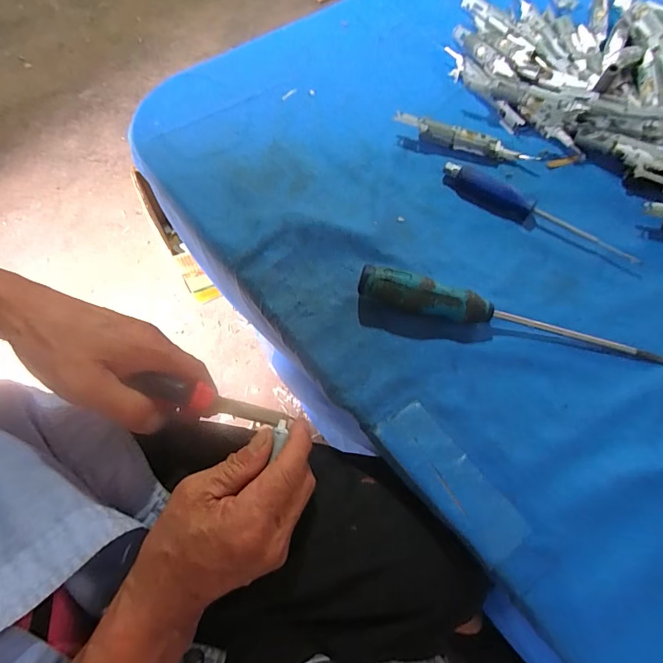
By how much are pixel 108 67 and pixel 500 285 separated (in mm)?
1661

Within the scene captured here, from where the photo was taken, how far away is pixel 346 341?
0.34m

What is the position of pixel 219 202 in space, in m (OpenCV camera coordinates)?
(-0.105, -0.121, 0.392)

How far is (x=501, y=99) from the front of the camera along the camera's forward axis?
0.44m

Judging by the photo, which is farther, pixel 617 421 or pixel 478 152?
pixel 478 152

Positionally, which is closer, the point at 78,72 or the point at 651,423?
the point at 651,423

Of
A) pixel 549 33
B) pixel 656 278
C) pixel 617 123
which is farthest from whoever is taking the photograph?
pixel 549 33

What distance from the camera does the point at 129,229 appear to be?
1.14 metres

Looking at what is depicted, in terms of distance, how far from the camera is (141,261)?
1120 millimetres

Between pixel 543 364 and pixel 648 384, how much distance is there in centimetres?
7.8

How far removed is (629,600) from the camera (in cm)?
26.2

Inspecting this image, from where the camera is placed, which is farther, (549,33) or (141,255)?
(141,255)

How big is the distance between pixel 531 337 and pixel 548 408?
0.06 m

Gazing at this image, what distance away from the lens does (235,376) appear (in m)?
0.98

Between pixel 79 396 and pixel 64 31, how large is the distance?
1.86 metres

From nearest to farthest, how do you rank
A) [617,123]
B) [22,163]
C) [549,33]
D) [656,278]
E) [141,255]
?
[656,278]
[617,123]
[549,33]
[141,255]
[22,163]

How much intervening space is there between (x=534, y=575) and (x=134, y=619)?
25.0 centimetres

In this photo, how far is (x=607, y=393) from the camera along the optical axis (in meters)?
0.32

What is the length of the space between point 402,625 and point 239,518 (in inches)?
6.10

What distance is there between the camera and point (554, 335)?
336 mm

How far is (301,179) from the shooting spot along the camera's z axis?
1.316 ft

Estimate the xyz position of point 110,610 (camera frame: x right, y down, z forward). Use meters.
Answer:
(-0.136, 0.172, 0.257)

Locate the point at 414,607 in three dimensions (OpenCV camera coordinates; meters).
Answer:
(0.059, 0.196, 0.297)
